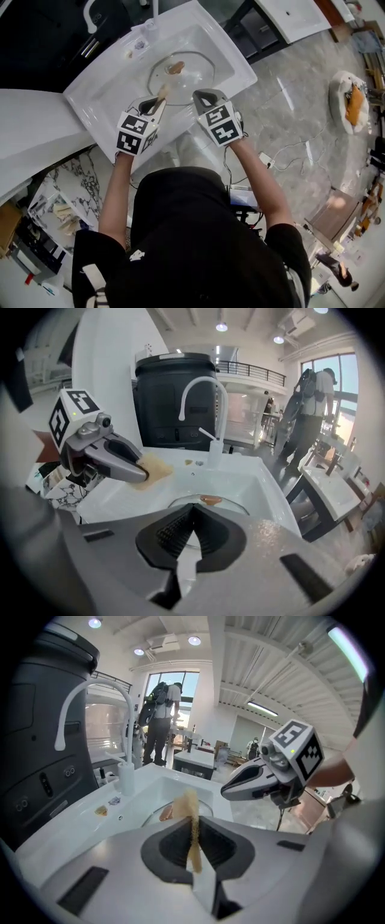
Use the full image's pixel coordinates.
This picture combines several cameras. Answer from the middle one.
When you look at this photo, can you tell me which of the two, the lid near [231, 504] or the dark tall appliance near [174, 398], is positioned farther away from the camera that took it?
dark tall appliance

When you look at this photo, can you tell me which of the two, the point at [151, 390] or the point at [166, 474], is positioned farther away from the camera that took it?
point at [151, 390]

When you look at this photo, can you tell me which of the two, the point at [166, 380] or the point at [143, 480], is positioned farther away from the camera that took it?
point at [166, 380]

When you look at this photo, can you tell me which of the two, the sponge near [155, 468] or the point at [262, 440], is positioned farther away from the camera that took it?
point at [262, 440]

